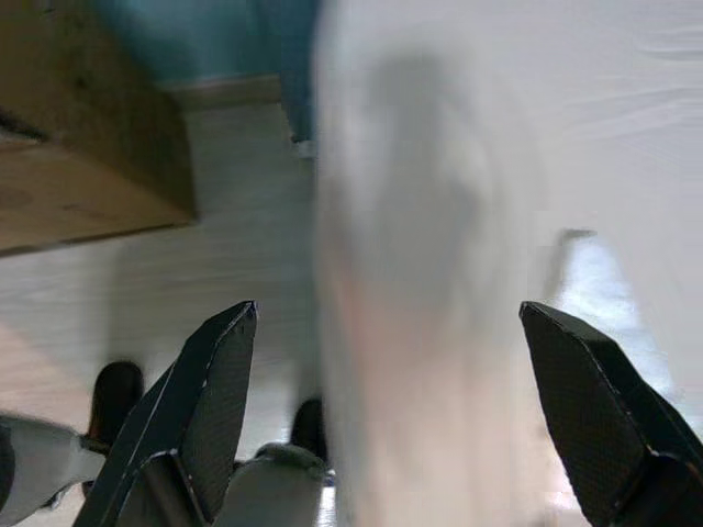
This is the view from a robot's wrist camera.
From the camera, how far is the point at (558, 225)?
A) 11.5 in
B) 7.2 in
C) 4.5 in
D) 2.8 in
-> A
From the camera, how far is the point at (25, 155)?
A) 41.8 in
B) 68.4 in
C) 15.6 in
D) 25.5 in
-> C
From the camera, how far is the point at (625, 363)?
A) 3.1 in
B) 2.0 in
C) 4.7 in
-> A
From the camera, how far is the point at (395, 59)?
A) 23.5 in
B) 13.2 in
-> B
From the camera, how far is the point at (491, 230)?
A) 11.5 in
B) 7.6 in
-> A
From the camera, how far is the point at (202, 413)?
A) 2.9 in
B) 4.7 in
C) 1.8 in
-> A
